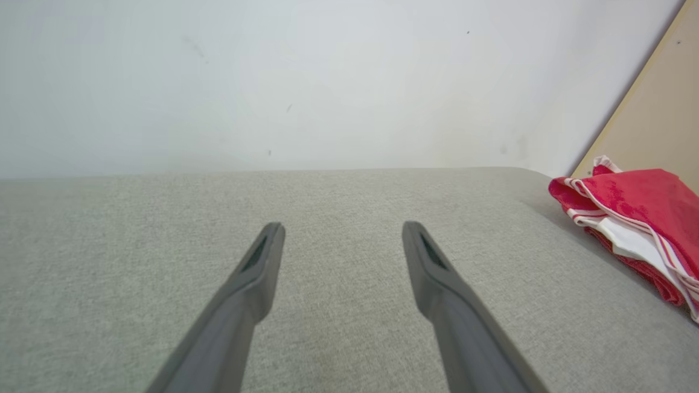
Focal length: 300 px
What is the distance between the camera and the surface at (73, 279)? Tell me briefly.
Answer:
14.7 centimetres, roughly.
Give me the range from the camera to the surface at (252, 142). Tell me briefly.
Answer:
Somewhere near 56.2 centimetres.
depth of the surface at (175, 215)
Tell me briefly.
Answer:
About 21.3 centimetres from the camera.
Estimate, in the real 3D scene, the distance from the surface at (97, 243) to the surface at (308, 210). Tell me briefly.
Answer:
Roughly 15.1 centimetres in a straight line.
Depth of the surface at (645, 69) from the viewer? Tell me briefly.
Answer:
It's 92.8 centimetres away.
Is the surface at (420, 363) more than 10 centimetres from where the picture was taken? (yes/no)
Answer:
yes
